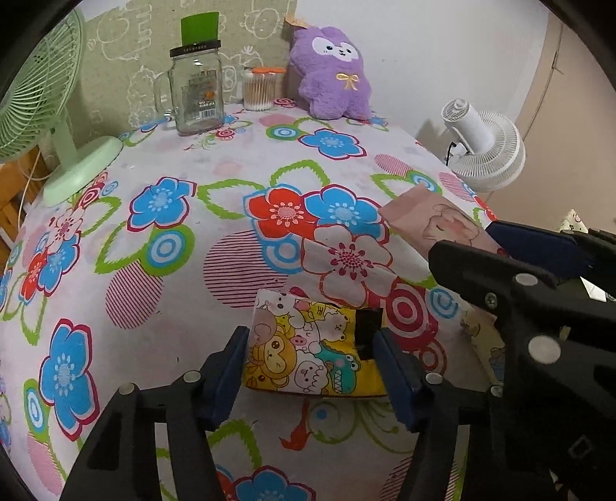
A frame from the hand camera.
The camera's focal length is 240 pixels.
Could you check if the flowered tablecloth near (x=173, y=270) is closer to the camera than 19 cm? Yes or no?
Yes.

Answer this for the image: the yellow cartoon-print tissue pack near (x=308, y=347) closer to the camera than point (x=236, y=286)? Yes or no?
Yes.

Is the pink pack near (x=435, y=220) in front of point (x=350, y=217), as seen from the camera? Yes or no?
Yes.

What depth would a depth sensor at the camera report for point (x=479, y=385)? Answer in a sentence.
Point (x=479, y=385) has a depth from the camera of 12.3 cm.

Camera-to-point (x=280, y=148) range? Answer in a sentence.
The depth of point (x=280, y=148) is 25.5 cm.

